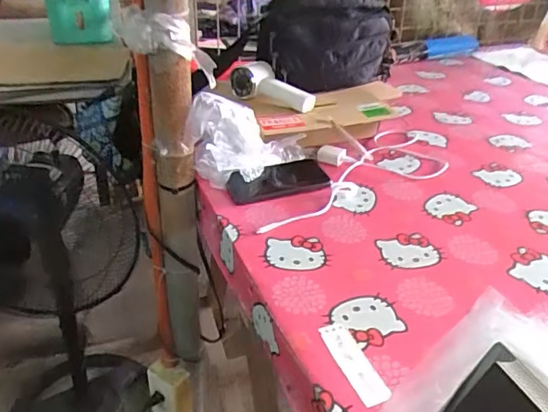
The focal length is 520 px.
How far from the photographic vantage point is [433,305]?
24.00 inches

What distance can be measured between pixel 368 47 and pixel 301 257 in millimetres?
489

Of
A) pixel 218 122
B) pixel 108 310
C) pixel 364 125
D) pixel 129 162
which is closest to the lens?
pixel 218 122

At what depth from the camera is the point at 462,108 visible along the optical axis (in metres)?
1.143

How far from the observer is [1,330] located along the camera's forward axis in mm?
1594

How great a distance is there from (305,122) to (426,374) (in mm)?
569

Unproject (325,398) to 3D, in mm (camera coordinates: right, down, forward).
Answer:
(50, 186, 503)

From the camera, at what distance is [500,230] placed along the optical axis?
74.7 cm

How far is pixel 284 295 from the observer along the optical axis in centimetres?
62.1

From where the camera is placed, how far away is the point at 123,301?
1567 millimetres

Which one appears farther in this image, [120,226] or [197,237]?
[120,226]

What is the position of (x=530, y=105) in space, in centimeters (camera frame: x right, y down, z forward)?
(59.2, -23.2, 120.0)

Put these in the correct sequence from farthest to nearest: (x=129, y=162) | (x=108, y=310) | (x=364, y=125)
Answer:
(x=108, y=310), (x=129, y=162), (x=364, y=125)

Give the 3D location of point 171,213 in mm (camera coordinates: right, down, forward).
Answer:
(-170, 12, 863)

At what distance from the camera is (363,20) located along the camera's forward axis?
3.179 feet

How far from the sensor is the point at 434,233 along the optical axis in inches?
28.98

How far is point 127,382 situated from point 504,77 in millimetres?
1332

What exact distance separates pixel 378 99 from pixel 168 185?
0.448 meters

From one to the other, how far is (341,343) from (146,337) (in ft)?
3.916

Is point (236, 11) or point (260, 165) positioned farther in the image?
point (236, 11)

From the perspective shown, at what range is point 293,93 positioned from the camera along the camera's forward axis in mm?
919

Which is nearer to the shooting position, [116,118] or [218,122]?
[218,122]

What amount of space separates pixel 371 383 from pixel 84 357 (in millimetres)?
1214
